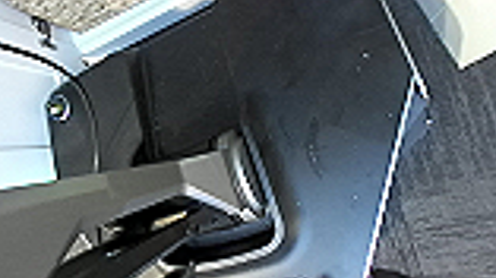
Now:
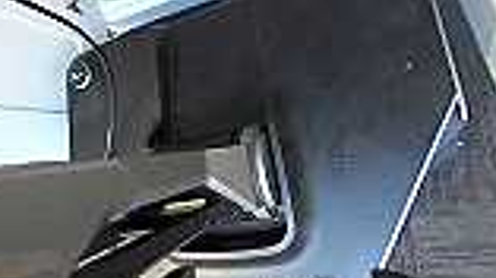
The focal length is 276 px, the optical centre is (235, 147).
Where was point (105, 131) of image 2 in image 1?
[92, 158]
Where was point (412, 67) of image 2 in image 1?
[369, 57]
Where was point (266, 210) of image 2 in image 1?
[251, 210]
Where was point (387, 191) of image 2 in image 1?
[365, 176]
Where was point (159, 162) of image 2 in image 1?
[129, 175]
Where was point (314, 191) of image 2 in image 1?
[297, 187]
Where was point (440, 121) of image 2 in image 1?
[403, 103]
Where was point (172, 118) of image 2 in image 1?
[153, 137]
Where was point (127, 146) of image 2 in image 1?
[113, 170]
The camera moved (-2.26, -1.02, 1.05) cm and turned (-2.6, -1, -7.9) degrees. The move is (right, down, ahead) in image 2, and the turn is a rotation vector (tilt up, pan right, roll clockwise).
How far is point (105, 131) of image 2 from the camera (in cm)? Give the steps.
Same point in image 1: (92, 158)
Lens distortion: small
Corrected for the turn = (92, 158) rotated by (2.6, 1, 7.9) degrees = (99, 126)
Disparity in x = 99 − 105 = -6 px, too small to triangulate
Depth by eye ≈ 53.5 cm
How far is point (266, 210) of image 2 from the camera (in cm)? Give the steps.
Same point in image 1: (251, 210)
Lens distortion: small
Corrected for the turn = (251, 210) rotated by (2.6, 1, 7.9) degrees = (248, 199)
Disparity in x = 248 − 266 = -18 px
Pixels from centre = 248 − 235 = 13 px
Depth = (focal length × move right − pixels from centre × move ahead) / disparity = (276 × (-2.26) − 13 × 1.05) / (-18) = (-623.76 − 13.65) / (-18) = -637.41 / (-18) = 35.4 cm
